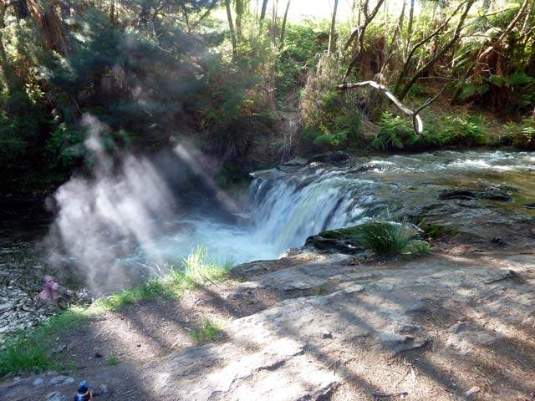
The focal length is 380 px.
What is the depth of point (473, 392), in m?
2.271
